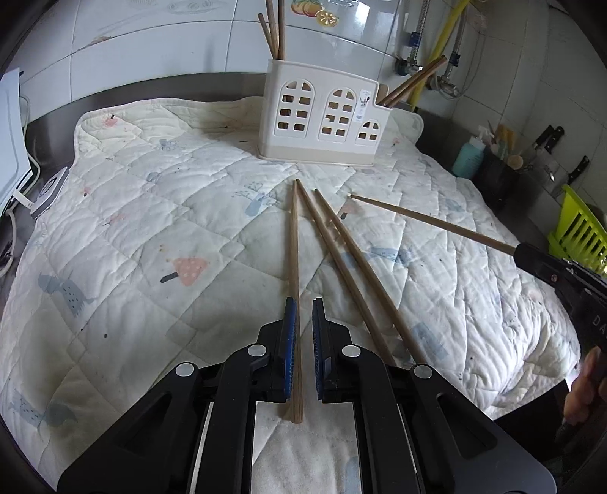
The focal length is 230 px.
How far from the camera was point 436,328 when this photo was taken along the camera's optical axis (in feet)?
0.54

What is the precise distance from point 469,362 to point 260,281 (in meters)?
0.19

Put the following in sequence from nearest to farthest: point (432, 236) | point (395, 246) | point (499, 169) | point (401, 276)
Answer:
1. point (401, 276)
2. point (395, 246)
3. point (432, 236)
4. point (499, 169)

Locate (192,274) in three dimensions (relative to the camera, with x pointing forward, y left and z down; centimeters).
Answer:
(15.9, 8.4, 2.2)

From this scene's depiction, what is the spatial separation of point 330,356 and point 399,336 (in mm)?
102

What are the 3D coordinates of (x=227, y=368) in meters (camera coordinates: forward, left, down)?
(0.069, 0.027, 0.042)

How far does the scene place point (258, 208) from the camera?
22.9 cm

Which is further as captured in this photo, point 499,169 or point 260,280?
point 499,169

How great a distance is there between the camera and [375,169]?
36.0cm

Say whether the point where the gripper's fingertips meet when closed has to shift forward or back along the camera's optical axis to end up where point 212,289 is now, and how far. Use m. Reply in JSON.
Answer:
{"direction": "forward", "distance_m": 0.024}

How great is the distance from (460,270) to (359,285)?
138 millimetres

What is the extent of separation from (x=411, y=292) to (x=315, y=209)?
4.95 inches

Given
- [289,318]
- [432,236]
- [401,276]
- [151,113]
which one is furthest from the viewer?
[151,113]

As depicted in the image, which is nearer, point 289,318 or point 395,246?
point 289,318

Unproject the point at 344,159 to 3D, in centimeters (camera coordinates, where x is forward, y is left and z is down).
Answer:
(34.3, -6.0, -13.4)

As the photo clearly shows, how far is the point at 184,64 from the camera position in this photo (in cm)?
27.9

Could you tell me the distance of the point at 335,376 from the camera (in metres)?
0.07

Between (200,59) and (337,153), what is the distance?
30.8cm

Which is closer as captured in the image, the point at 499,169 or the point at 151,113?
the point at 151,113

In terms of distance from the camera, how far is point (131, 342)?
0.360 ft

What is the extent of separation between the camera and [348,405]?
11.5 cm

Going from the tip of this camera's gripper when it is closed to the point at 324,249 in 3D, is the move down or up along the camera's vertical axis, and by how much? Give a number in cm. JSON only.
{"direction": "up", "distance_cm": 3.1}

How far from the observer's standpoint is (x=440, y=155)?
0.61 m

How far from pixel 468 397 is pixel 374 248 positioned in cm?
16.4

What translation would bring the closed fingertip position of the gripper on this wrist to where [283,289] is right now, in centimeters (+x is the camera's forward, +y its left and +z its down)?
(3.7, 1.6, -0.3)

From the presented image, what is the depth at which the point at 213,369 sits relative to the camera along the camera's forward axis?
0.07 metres

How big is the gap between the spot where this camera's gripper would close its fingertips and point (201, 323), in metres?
0.07
